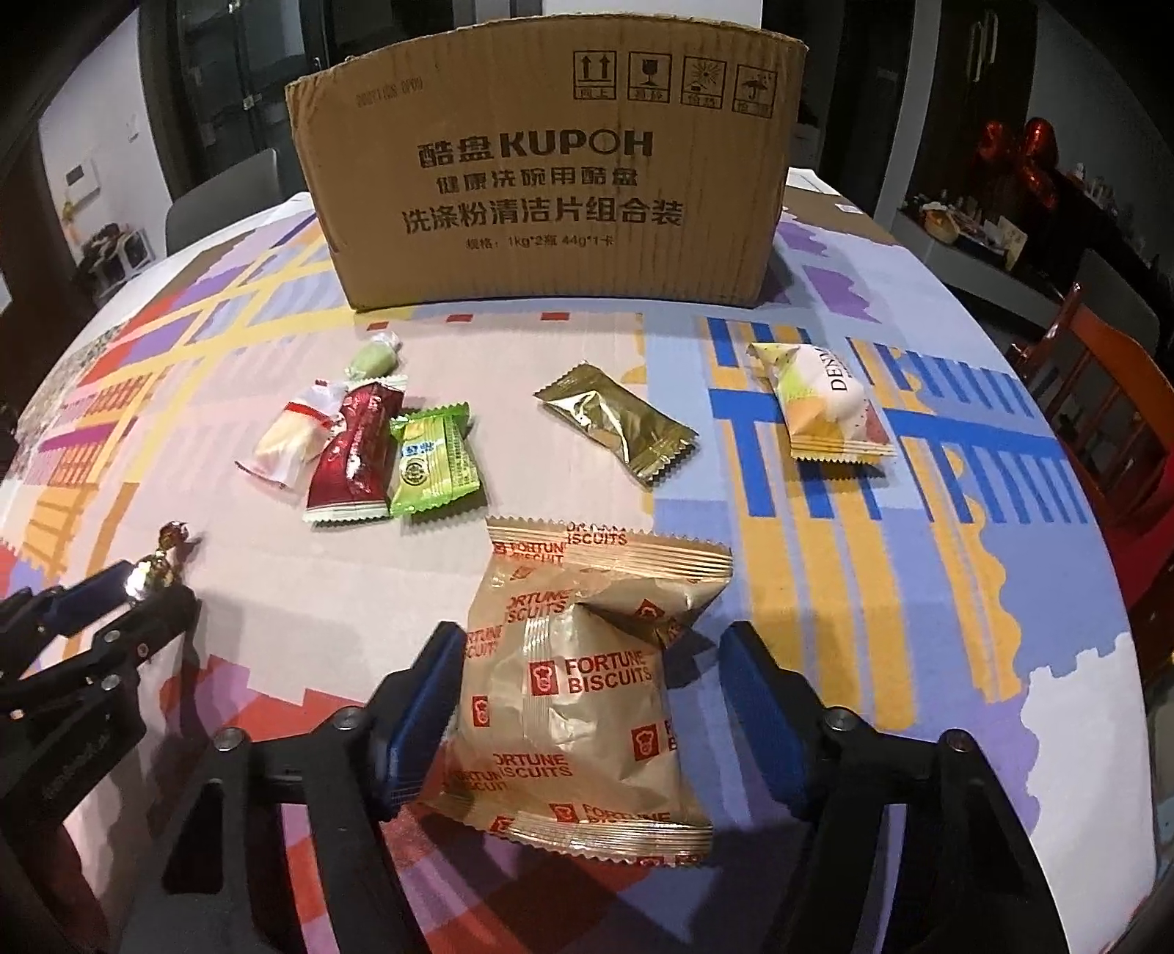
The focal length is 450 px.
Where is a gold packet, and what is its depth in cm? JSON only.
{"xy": [646, 439], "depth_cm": 15.4}
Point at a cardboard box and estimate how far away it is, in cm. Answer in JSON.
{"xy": [544, 153], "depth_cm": 15.0}
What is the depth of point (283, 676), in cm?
11.3
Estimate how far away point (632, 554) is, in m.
0.101
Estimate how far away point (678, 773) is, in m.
0.080
